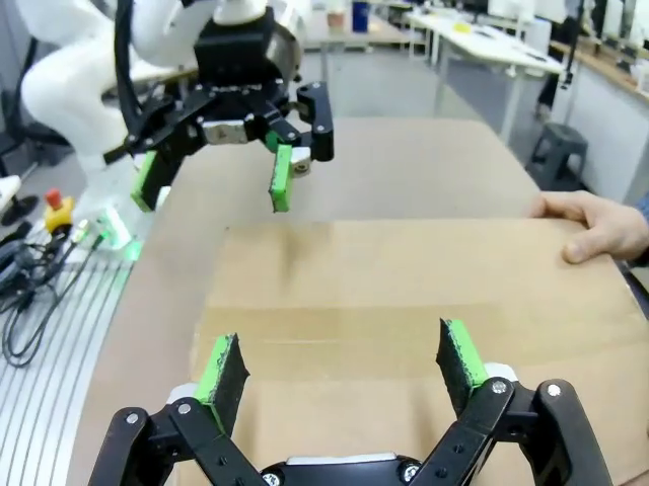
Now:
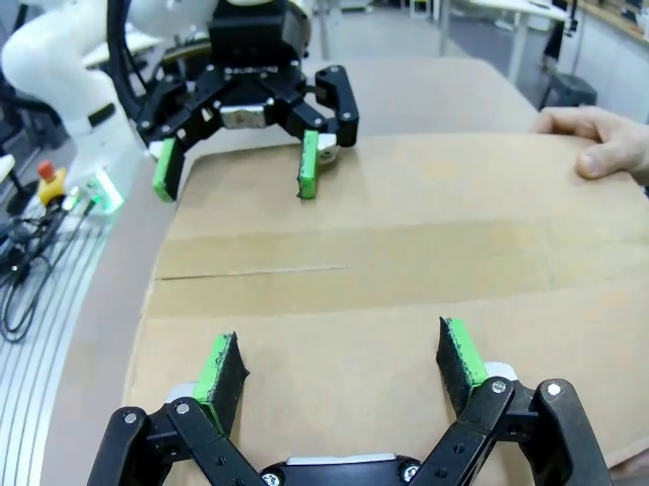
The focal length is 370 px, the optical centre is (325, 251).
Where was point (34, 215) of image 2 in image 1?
[38, 240]
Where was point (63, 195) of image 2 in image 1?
[69, 225]
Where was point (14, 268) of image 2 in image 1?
[19, 293]
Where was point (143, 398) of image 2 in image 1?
hidden
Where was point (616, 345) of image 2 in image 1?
hidden
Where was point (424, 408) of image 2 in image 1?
hidden
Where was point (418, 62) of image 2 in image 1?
[419, 122]
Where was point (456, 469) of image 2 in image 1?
on the gripper
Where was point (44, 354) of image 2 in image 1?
[49, 381]
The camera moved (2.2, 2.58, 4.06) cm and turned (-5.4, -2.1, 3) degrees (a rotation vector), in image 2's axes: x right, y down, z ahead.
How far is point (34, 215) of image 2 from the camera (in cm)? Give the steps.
In image 1: (38, 240)
Lens distortion: too large to triangulate
Depth ≈ 64.4 cm
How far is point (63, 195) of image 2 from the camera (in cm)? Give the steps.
In image 1: (69, 225)
Lens distortion: too large to triangulate
Depth ≈ 65.0 cm
